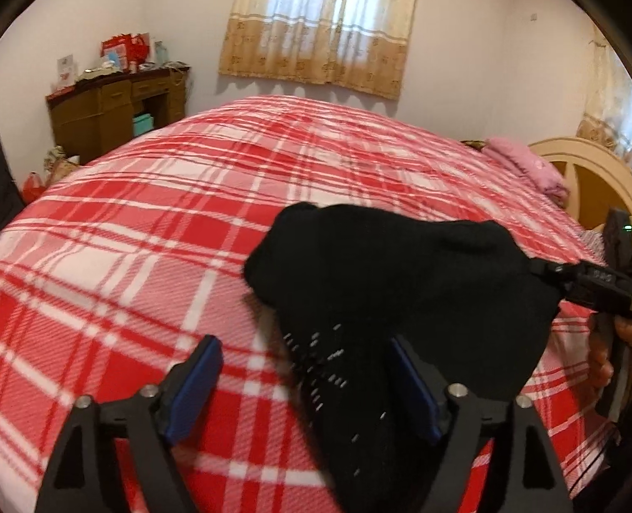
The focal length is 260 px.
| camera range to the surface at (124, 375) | 7.9 cm |
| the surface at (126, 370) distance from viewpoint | 8.1 cm |
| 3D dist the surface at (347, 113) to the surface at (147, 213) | 90.6 cm |
